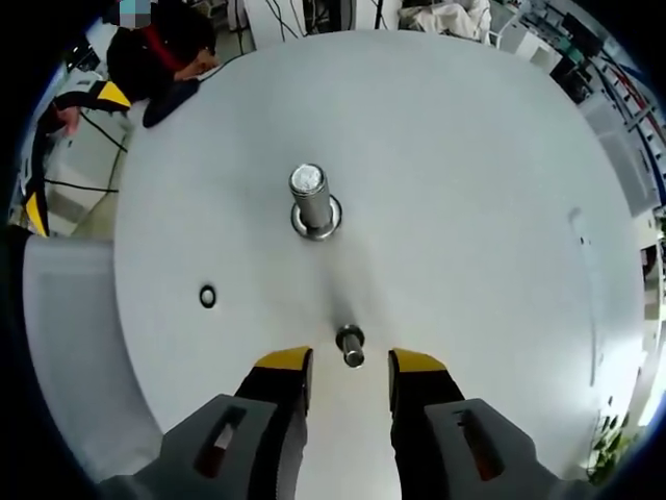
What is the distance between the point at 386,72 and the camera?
0.701ft

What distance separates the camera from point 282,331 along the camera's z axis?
0.508 feet

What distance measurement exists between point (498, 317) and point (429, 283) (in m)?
0.079

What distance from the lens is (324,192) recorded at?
4.29 inches

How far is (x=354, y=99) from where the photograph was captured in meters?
0.200

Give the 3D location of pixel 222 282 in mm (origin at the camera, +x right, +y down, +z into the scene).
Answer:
(-97, 23, 162)

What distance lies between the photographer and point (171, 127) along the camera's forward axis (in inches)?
8.05

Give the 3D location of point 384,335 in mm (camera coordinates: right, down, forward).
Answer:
(32, 59, 153)

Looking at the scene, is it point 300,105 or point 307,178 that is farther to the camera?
point 300,105

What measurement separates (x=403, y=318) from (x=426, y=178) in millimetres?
121

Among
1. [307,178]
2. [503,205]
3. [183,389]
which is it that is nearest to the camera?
[307,178]

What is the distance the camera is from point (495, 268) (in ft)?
0.532

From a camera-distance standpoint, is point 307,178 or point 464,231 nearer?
point 307,178

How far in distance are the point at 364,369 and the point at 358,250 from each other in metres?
0.090

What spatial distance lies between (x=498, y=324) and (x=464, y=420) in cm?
14.8

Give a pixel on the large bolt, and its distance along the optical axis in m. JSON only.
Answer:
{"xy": [313, 199], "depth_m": 0.110}

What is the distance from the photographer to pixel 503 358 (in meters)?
0.146

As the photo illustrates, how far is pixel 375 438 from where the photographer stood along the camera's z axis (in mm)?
136

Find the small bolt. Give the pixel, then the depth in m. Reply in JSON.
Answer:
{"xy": [351, 345], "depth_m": 0.130}
